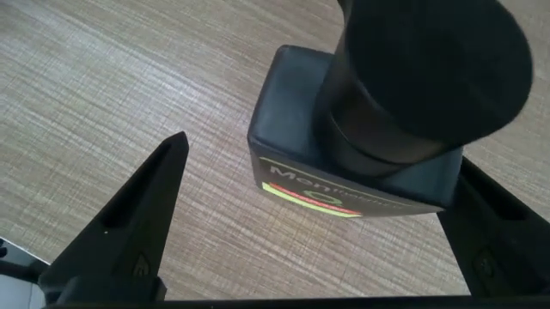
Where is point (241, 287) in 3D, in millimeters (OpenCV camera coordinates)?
(-19, 77, 160)

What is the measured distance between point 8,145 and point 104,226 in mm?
159

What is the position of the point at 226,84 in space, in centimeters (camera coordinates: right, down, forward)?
(-3.3, -4.6, 18.9)

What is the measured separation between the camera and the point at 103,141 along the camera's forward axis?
177 millimetres

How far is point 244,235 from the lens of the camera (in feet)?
0.548

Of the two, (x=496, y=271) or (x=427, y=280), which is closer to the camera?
(x=496, y=271)

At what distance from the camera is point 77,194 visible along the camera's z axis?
0.553 ft

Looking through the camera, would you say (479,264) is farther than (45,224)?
No

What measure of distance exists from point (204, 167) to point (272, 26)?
11.2 cm

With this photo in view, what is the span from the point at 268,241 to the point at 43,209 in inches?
5.35

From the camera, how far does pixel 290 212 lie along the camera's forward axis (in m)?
0.171

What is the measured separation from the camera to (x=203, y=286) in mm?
159

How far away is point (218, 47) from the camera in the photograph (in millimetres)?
196

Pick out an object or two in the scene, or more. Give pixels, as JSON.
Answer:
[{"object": "black pump bottle", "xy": [361, 163]}]

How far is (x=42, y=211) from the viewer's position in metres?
0.165

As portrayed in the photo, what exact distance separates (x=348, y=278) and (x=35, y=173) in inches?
7.85

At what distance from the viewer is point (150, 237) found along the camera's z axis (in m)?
0.083
